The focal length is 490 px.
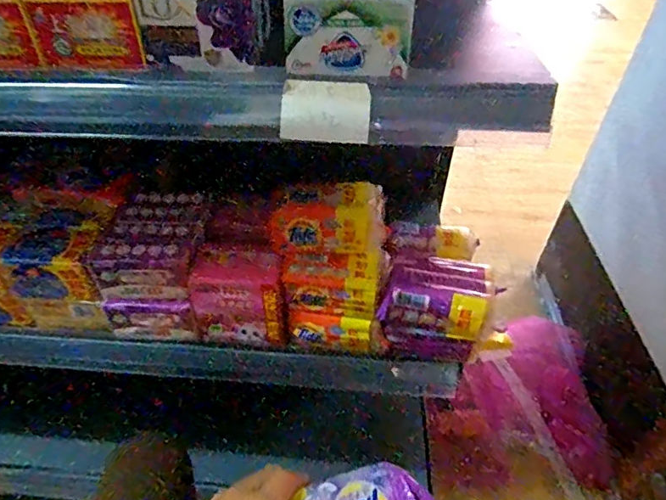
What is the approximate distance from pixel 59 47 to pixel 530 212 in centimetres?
150.4

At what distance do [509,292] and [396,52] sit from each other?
3.865 ft

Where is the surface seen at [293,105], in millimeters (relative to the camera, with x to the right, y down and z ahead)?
(-31, -115, 376)

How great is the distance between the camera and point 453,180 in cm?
176.9

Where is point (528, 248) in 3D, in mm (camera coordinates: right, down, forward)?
(596, -15, 1560)

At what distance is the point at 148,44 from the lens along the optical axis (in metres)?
0.372

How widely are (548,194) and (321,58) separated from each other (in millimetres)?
1437

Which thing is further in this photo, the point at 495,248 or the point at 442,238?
the point at 495,248

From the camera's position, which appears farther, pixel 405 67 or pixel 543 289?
pixel 543 289

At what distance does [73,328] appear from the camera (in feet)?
2.141

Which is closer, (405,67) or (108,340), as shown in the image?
(405,67)

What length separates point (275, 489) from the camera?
38.3cm

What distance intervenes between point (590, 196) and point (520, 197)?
55.8cm

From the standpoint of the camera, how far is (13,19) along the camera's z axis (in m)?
0.361

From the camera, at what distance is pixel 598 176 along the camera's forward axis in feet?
3.542

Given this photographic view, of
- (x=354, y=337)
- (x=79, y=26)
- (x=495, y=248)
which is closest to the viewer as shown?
(x=79, y=26)

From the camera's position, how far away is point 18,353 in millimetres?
680

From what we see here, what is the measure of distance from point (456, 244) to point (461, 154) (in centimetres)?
119.7

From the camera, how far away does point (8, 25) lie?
14.48 inches

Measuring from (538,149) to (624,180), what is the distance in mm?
874

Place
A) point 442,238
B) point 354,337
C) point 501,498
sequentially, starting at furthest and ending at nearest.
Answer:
point 501,498 → point 442,238 → point 354,337

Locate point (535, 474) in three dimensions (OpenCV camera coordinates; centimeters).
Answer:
(37.6, 41.4, 99.0)

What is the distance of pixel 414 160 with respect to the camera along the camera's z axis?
0.817 m
